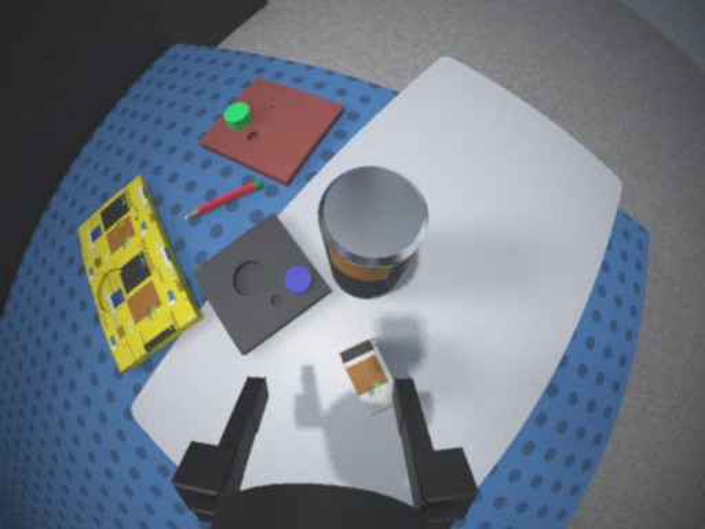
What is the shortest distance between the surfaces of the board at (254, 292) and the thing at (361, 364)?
Approximately 4.9 cm.

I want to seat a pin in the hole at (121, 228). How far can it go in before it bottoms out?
Approximately 0.5 cm.

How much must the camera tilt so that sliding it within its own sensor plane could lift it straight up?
Approximately 75°.

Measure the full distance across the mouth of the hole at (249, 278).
Approximately 3.4 cm.

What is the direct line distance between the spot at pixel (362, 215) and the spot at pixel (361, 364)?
Approximately 10.1 cm.

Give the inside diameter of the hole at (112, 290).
Approximately 5.1 cm.

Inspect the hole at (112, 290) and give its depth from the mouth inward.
Approximately 0.6 cm.

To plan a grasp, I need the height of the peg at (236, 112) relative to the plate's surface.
Approximately 1.6 cm.

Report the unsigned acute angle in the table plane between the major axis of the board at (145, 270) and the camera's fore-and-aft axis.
Approximately 34°.

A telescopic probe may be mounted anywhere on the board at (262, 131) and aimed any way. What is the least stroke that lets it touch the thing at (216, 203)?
Approximately 0.7 cm.

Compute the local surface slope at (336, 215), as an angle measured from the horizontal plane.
Approximately 0°.

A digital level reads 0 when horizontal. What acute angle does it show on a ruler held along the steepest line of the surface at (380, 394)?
Approximately 0°.

